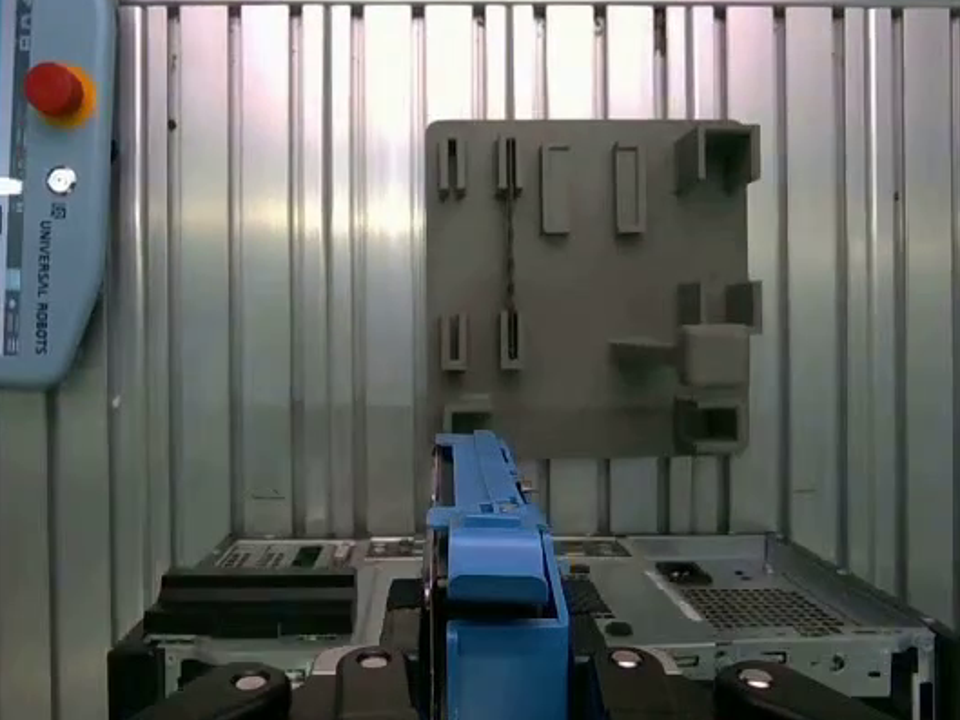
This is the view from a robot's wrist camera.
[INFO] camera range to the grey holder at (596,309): 46.5 centimeters
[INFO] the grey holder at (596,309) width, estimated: 20.2 centimeters
